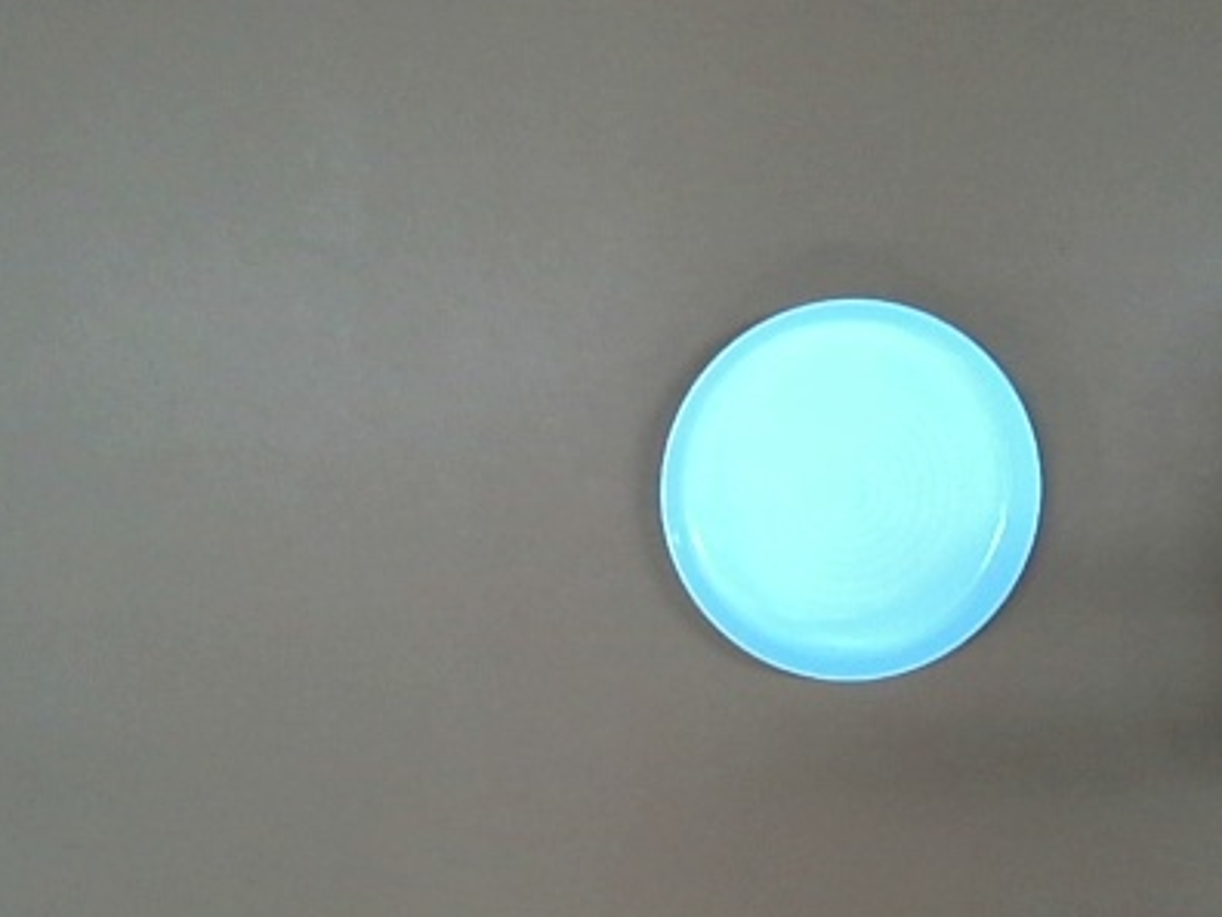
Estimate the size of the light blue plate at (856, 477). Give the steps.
Real size ~ 18.5 cm
Edges: (717, 625), (985, 356)
Size in the image = sqrt((985 - 717)**2 + (625 - 356)**2) = 380 px
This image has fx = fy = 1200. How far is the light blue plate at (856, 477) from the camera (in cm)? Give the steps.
Depth = focal length * real size / size in the image = 1200 * 18.5 / 380 = 58.4 cm
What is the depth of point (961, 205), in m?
0.582
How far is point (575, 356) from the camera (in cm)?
59.3
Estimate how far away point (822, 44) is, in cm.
57.0
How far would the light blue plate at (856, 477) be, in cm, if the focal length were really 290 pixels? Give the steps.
Depth = focal length * real size / size in the image = 290 * 18.5 / 380 = 14.1 cm
